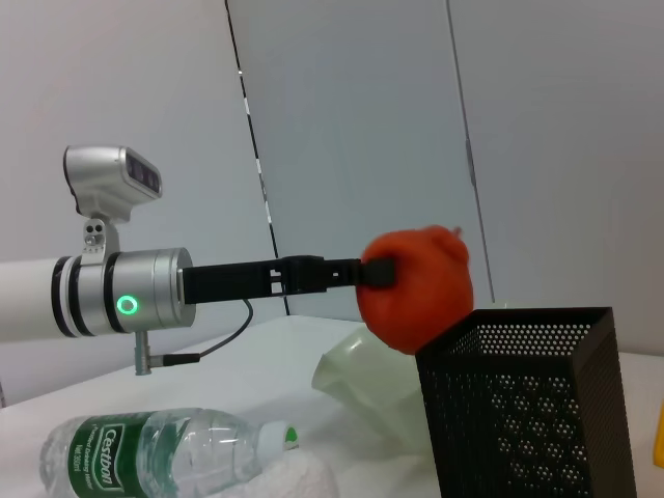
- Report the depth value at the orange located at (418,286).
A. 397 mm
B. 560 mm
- A. 397 mm
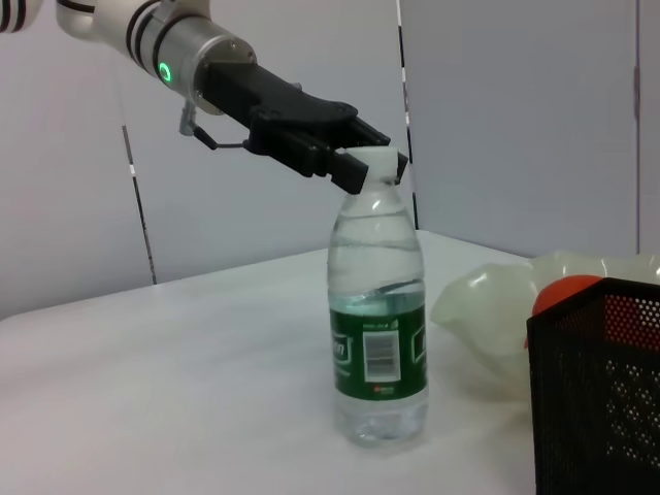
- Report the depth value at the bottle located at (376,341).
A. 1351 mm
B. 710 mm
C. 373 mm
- C. 373 mm
